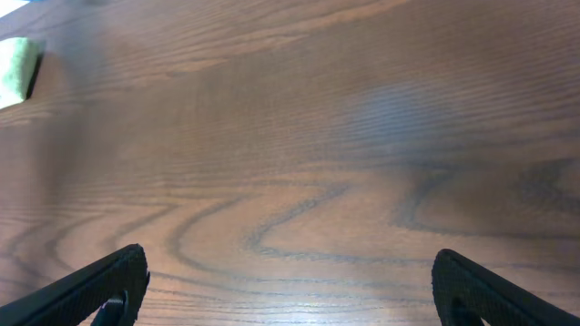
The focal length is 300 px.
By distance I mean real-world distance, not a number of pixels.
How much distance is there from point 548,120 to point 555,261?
10.3 centimetres

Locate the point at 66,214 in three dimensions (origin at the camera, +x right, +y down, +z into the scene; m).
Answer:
(-0.306, 0.070, 0.397)

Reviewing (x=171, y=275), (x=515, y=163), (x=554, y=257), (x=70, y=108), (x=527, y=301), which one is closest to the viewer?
(x=527, y=301)

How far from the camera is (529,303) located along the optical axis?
62 millimetres

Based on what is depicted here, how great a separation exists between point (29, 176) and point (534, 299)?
60.9 cm

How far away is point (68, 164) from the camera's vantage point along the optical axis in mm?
429

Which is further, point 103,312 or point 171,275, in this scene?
point 171,275

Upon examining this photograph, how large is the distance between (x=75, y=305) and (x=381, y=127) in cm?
25.2

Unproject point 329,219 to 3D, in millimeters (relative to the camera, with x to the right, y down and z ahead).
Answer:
(35, 50, 263)

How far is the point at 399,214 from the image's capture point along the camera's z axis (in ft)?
0.796

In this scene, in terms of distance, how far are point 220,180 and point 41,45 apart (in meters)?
0.557

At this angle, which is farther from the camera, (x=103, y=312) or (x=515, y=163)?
(x=515, y=163)

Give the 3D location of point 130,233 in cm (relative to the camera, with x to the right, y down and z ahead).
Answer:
(-18.7, 8.3, 34.3)

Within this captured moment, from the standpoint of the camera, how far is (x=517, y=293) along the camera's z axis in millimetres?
66

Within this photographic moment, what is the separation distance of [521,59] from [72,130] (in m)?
0.569

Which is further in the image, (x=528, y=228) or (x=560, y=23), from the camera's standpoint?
(x=560, y=23)

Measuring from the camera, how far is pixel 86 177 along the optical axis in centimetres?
40.4

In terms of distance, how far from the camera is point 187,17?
42.9 cm

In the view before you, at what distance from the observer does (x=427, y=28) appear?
11.13 inches

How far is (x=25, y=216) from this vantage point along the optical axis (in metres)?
0.430

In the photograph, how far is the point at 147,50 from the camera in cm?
44.1

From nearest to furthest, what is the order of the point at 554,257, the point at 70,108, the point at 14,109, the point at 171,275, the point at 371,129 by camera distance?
the point at 554,257
the point at 371,129
the point at 171,275
the point at 70,108
the point at 14,109

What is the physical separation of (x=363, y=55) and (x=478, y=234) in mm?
193
